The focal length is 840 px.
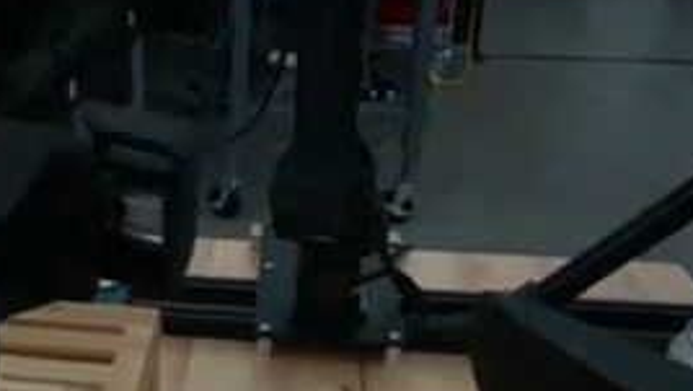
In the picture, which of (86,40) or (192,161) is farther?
(86,40)

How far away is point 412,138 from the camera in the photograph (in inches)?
121.53

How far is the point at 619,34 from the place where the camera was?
5.356 metres

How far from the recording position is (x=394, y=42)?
345.7 centimetres

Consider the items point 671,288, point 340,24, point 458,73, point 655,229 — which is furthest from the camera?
point 458,73

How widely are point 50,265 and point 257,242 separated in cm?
64.9

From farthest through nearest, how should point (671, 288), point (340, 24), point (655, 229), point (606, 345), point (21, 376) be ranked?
point (671, 288)
point (655, 229)
point (340, 24)
point (21, 376)
point (606, 345)

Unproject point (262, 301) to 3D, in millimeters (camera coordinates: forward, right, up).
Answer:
(740, -76, -94)

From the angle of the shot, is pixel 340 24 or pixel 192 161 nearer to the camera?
pixel 192 161

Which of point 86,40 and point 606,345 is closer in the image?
point 606,345

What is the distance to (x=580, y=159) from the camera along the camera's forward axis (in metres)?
3.553

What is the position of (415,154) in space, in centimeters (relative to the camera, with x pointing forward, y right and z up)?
(311.7, 22.9, 14.8)

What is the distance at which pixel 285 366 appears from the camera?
0.696m

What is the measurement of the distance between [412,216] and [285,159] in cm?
228.5

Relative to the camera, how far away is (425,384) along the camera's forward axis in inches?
27.16

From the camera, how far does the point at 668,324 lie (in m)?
0.778

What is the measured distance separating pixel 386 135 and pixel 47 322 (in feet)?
9.874

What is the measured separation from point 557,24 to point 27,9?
5.515 metres

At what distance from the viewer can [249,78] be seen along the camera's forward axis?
10.747ft

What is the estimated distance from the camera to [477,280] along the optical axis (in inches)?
33.37

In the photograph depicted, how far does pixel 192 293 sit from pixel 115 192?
0.541 meters

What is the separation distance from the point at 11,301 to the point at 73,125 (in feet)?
0.170

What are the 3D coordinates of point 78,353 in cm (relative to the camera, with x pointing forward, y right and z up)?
(40.5, -13.4, -8.0)
